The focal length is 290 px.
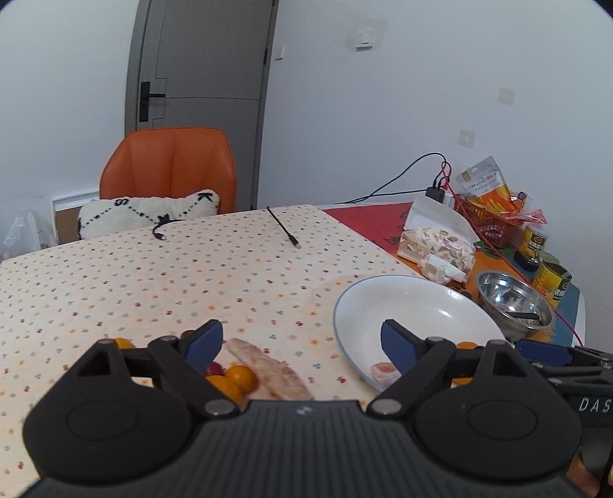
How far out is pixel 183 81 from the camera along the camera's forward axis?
1.30 meters

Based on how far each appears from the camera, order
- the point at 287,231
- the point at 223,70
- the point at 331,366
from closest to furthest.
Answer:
1. the point at 331,366
2. the point at 287,231
3. the point at 223,70

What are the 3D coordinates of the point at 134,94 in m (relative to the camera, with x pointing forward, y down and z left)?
(1.165, -0.879, 0.923)

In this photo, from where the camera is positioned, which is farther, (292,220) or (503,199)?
(503,199)

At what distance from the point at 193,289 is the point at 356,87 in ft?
3.59

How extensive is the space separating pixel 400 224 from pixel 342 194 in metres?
0.65

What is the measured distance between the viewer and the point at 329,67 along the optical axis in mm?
1135

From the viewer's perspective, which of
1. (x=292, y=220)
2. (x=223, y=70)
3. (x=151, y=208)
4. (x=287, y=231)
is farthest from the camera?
(x=223, y=70)

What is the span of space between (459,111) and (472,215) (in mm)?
354

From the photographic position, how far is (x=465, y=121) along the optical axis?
72.0 centimetres

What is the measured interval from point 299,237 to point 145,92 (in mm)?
1403

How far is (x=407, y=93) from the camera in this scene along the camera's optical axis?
2.833 feet

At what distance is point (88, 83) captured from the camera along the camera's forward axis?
973 millimetres

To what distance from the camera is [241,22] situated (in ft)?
4.19

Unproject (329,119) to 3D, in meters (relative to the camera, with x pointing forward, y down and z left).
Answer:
(1.222, -0.636, -0.121)

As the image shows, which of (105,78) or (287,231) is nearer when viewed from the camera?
(287,231)

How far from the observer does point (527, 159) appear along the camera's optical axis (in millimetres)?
585

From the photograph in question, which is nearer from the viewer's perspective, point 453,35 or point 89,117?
point 453,35

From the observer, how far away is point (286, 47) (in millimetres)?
1360

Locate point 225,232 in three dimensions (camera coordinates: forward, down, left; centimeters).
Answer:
(50.2, -4.3, 14.1)

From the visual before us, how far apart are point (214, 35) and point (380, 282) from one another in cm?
172.0

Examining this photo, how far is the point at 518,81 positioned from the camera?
1.724ft

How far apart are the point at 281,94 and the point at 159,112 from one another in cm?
72.0
